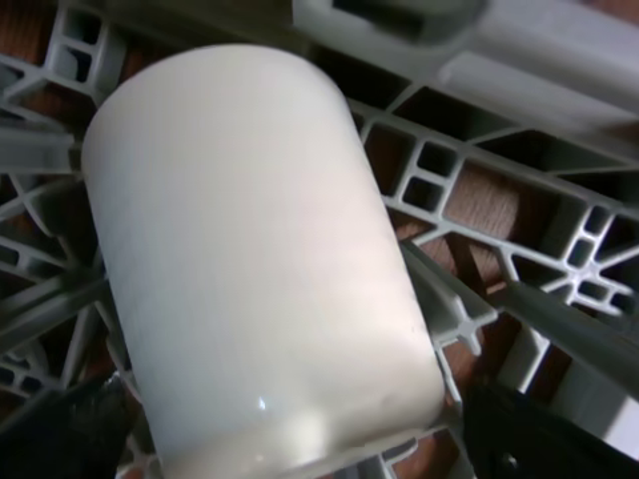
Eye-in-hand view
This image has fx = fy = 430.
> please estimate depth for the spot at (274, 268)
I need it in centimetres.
It's roughly 8.1 centimetres from the lens.
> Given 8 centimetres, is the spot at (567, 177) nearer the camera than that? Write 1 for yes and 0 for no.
0
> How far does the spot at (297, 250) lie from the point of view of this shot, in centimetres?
I'd estimate 8.3 centimetres.
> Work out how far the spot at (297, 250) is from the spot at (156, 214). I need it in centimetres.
Close to 2.9 centimetres.
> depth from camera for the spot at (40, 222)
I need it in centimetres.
14.2 centimetres.
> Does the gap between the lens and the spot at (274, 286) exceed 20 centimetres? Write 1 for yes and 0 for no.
0
